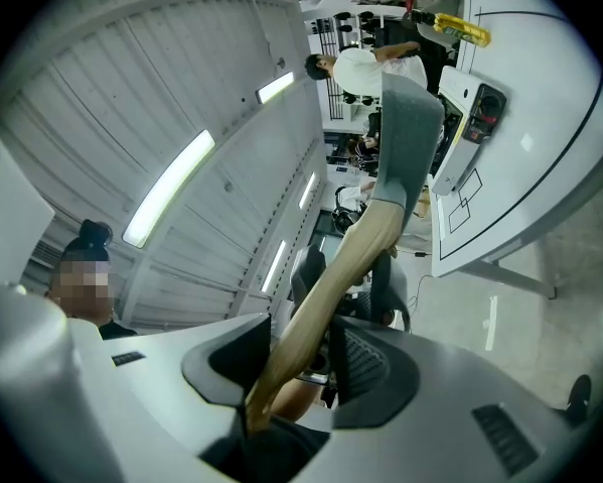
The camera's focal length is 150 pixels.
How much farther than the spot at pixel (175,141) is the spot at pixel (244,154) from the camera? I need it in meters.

0.98

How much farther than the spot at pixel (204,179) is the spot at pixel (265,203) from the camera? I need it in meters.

1.38

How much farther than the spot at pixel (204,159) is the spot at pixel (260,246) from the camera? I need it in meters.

1.75

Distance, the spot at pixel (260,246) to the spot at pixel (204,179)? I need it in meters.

1.79

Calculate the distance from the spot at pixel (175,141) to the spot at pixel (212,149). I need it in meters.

0.45

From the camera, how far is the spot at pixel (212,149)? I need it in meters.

1.54

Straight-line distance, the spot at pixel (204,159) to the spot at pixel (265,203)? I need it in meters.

1.68

